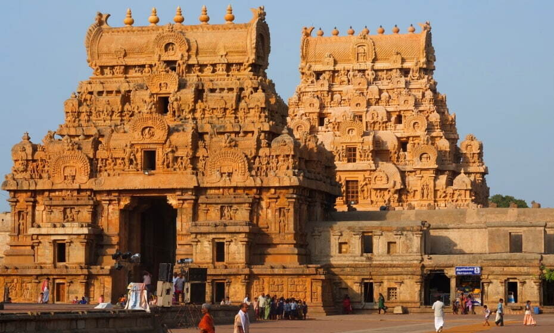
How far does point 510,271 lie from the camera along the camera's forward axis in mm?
78938

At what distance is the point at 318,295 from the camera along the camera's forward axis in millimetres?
79062

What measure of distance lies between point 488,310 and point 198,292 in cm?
1350

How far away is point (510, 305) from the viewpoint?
78.2 meters

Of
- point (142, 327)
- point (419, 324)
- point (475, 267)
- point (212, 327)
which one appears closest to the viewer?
point (212, 327)

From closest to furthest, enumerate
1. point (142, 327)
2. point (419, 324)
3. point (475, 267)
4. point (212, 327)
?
point (212, 327) → point (142, 327) → point (419, 324) → point (475, 267)

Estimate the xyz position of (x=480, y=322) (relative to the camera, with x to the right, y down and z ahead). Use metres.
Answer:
(9.26, 7.12, 67.69)

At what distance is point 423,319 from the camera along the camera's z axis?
72.1 metres

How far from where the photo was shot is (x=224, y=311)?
66562 mm

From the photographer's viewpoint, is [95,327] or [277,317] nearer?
[95,327]

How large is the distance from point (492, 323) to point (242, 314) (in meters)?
23.6

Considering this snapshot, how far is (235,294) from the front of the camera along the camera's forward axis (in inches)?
3142

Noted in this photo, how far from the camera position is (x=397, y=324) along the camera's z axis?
6662cm

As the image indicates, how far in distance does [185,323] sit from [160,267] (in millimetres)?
2601

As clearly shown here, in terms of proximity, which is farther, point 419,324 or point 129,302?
point 419,324

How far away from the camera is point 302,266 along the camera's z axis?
79.6 metres

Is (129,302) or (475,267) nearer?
(129,302)

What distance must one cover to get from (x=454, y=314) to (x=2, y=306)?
98.6 feet

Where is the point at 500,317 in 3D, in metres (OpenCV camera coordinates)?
(9.56, 6.47, 63.69)

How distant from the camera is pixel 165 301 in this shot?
200ft

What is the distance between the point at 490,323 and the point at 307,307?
518 inches

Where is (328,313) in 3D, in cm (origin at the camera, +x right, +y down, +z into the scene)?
(274, 780, 7894)

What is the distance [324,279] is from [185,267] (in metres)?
9.34
